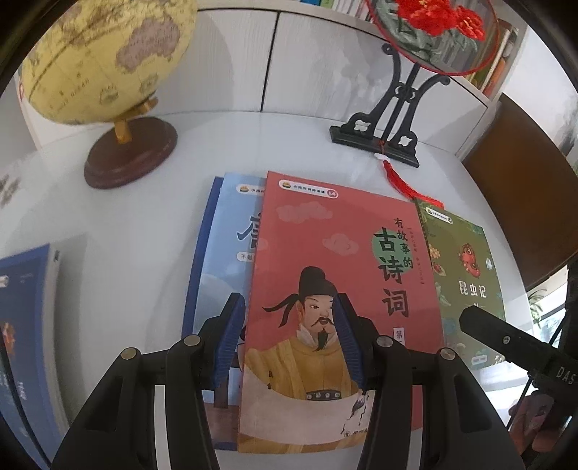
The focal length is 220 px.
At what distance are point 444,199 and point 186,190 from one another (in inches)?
14.32

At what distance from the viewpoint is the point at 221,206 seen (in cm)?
17.6

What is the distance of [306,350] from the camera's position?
0.422 ft

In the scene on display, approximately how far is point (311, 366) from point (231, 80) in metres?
0.354

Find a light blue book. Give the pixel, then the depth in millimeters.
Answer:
(231, 250), 158 millimeters

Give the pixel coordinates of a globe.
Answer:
(105, 58)

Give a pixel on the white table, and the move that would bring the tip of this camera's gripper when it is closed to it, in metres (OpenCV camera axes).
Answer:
[137, 231], offset (-0.135, -0.043, 0.039)

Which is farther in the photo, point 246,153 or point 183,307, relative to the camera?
point 246,153

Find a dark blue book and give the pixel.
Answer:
[25,325]

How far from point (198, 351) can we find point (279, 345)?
0.222 feet

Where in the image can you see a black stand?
(383,134)

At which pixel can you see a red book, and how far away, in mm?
(343, 271), 163 mm

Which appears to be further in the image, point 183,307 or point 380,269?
point 380,269

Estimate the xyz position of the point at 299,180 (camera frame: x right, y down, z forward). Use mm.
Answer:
(12, -58, 204)

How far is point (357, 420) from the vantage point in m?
0.106

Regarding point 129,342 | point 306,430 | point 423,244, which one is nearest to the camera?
point 306,430

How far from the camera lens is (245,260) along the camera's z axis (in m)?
0.156

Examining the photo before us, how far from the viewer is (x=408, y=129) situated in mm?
269

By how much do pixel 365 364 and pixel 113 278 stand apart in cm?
18.9

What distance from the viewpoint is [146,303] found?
0.462ft

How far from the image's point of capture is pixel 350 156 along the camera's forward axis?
283mm

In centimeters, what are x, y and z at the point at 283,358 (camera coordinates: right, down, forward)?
(-0.2, 7.2, 12.3)

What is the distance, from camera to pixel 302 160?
257mm
